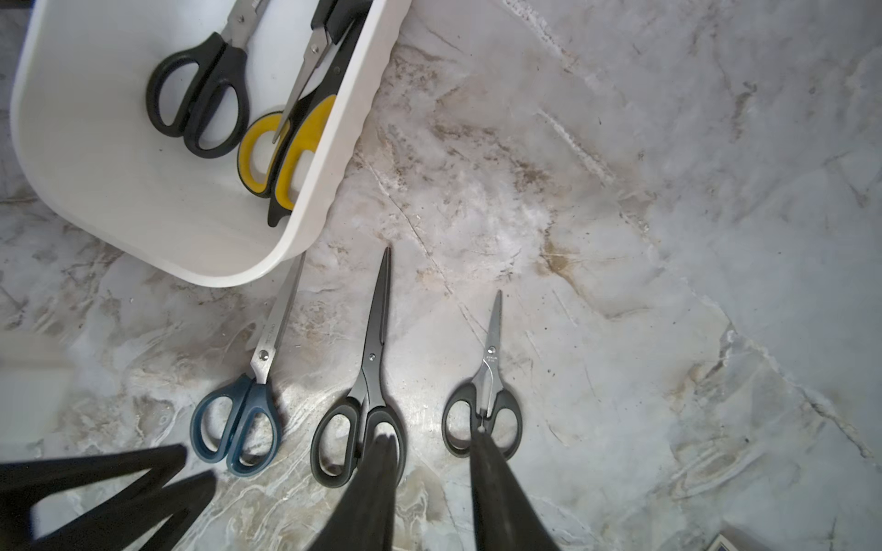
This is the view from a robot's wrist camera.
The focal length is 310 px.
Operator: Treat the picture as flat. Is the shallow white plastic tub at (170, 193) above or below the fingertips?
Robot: In the picture, the shallow white plastic tub at (170, 193) is above the fingertips.
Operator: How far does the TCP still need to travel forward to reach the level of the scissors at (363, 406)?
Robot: The along-axis distance from the fingertips to the scissors at (363, 406) works out to 0.105 metres.
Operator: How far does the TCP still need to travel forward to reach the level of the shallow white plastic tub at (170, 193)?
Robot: The along-axis distance from the fingertips to the shallow white plastic tub at (170, 193) works out to 0.167 metres.
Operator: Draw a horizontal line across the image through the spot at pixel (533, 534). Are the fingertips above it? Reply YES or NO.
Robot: YES.
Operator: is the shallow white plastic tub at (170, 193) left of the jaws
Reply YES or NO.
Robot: YES.
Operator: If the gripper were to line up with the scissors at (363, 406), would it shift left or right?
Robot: The side of the gripper that the scissors at (363, 406) is on is the left.
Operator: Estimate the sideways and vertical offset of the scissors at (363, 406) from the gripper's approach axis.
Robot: In the end effector's frame, pointing the fingers straight at the scissors at (363, 406) calls for a shift of 0.056 metres left and 0.101 metres down.
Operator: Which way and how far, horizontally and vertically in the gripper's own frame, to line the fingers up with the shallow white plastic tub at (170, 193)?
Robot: To center the shallow white plastic tub at (170, 193) on the tool axis, the gripper moves 0.200 metres left and 0.034 metres up.
